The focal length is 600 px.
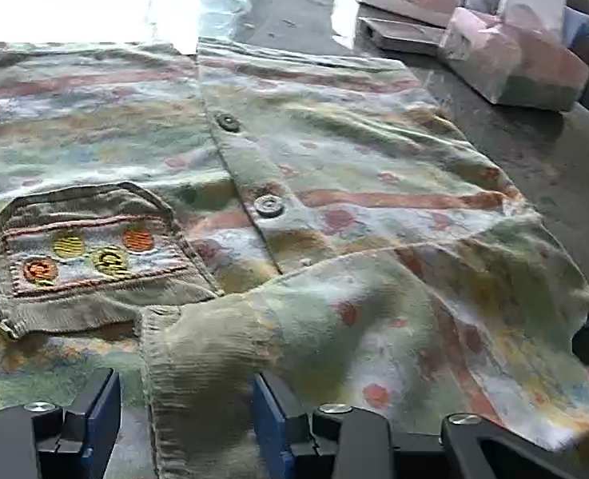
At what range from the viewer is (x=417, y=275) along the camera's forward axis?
0.245m

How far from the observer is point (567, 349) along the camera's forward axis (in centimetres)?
25.1

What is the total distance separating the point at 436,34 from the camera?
0.536m

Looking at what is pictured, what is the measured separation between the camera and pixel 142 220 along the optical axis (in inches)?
9.48

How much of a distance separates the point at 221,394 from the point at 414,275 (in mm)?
103

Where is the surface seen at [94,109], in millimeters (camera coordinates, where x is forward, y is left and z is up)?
(293, 103, 69)

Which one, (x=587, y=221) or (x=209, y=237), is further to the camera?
(x=587, y=221)

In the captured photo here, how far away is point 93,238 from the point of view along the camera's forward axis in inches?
8.88

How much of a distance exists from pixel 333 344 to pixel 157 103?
17.7 cm

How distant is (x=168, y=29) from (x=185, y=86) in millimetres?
99

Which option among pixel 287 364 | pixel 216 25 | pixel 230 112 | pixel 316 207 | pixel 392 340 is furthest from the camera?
pixel 216 25

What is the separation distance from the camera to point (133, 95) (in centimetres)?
31.1

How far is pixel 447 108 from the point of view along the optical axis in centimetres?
43.7

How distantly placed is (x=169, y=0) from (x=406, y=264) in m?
0.319

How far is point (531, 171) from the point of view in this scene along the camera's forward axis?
0.400 meters

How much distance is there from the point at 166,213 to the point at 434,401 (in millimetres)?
132

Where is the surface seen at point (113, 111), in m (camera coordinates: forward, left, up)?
(0.296, 0.093, 0.067)

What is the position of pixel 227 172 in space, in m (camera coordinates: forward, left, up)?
(0.276, 0.031, 0.031)

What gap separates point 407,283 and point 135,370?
110 millimetres

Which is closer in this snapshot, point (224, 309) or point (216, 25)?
point (224, 309)

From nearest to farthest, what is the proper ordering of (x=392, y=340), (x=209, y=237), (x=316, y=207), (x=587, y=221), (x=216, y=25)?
(x=392, y=340)
(x=209, y=237)
(x=316, y=207)
(x=587, y=221)
(x=216, y=25)

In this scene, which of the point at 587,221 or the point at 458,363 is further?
the point at 587,221

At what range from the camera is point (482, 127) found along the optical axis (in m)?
0.432
